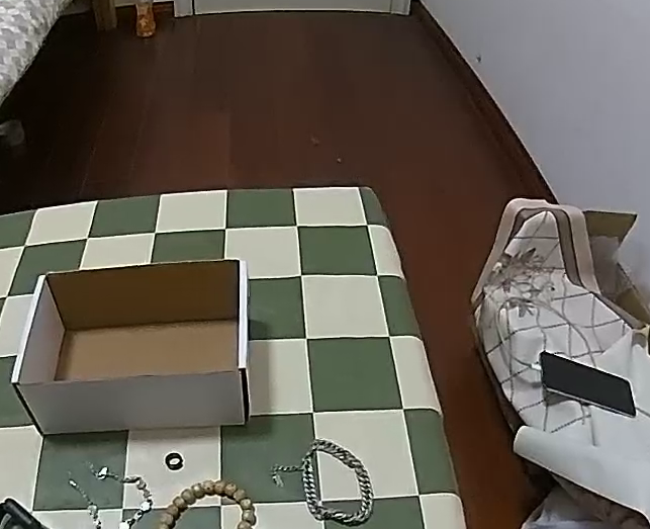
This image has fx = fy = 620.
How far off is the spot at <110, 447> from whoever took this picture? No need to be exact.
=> 47 centimetres
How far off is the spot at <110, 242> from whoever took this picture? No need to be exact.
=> 65 centimetres
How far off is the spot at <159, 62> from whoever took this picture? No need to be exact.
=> 206 centimetres
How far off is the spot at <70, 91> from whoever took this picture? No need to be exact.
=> 191 centimetres
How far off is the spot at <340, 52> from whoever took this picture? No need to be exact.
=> 216 centimetres
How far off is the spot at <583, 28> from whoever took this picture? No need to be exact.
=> 125 centimetres
